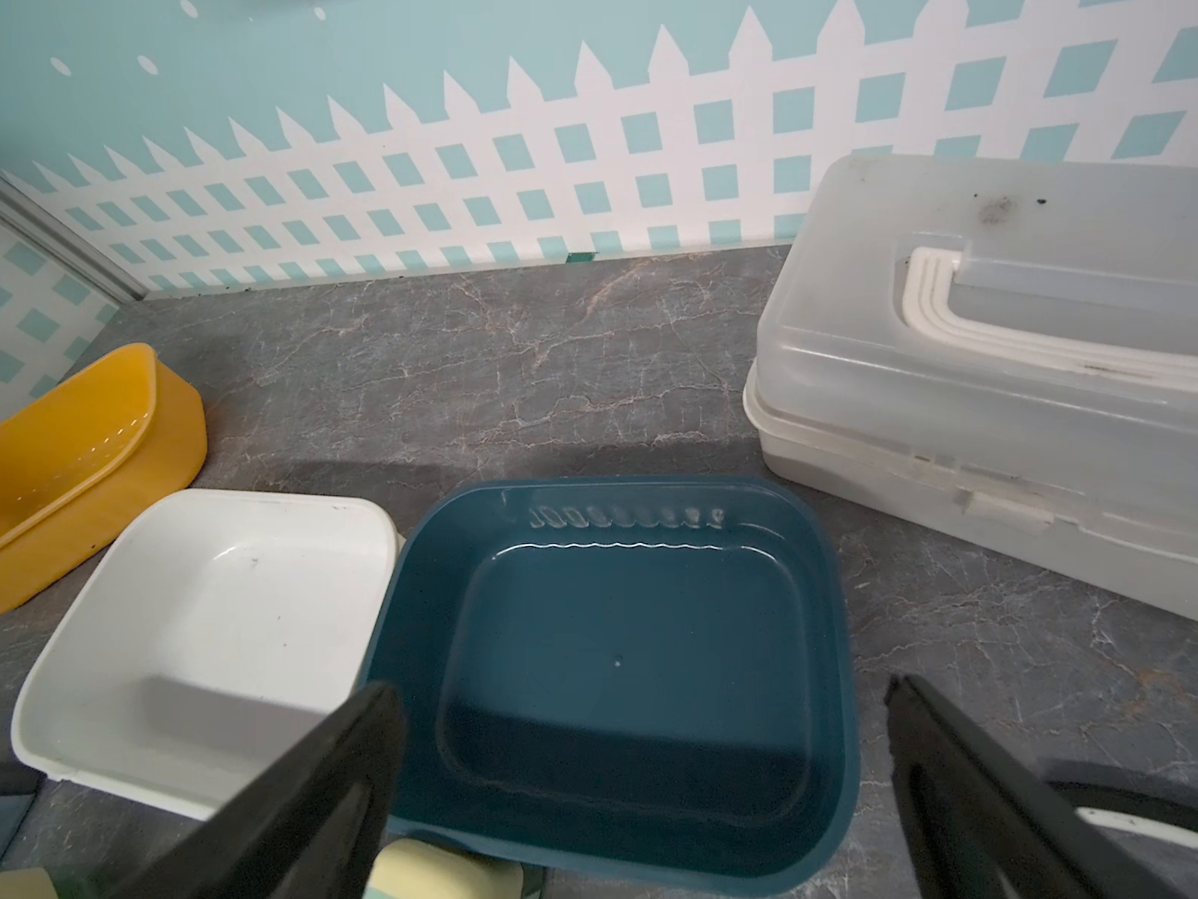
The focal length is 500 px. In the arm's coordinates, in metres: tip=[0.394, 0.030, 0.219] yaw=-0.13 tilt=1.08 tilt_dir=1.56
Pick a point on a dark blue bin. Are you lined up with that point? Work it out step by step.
Dark blue bin: at (612, 641)
Where the gripper would land, going straight down: (728, 778)
Error right in the picture ≈ -0.064 m
Error up in the picture ≈ 0.066 m
Picture right, in the arm's axes = (cos(yaw), sin(yaw)) = (cos(-0.13), sin(-0.13)) = (0.992, -0.130)
Picture up, in the arm's axes = (-sin(yaw), cos(yaw)) = (0.130, 0.992)
Move = error right × picture right + error up × picture up = -0.064 × (0.992, -0.130) + 0.066 × (0.130, 0.992) = (-0.055, 0.074) m
Goal = tip + move = (0.394, 0.030) + (-0.055, 0.074) = (0.339, 0.104) m
Distance to move = √((-0.055)² + 0.074²) = 0.092 m
Lined up (within 0.02 m)? 0.092 ≥ 0.02, so no
